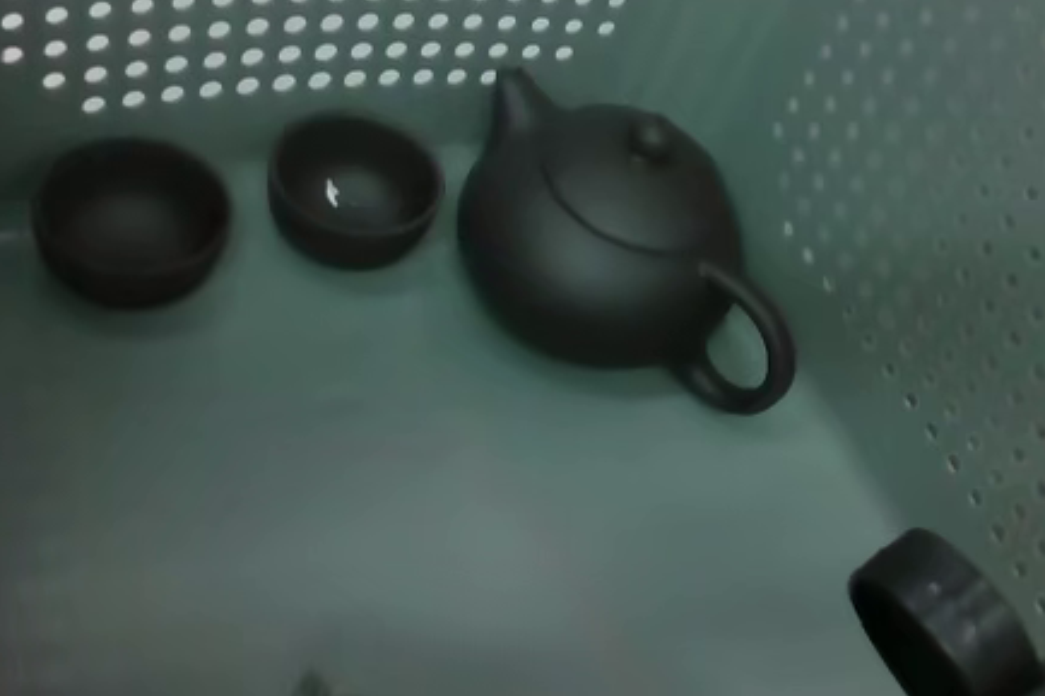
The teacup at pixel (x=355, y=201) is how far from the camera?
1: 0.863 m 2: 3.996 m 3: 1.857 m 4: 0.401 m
4
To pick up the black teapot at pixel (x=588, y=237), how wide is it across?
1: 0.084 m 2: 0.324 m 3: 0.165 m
1
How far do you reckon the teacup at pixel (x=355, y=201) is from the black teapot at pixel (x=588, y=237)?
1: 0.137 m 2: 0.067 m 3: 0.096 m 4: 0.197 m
2
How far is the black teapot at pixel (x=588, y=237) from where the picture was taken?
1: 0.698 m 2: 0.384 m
2
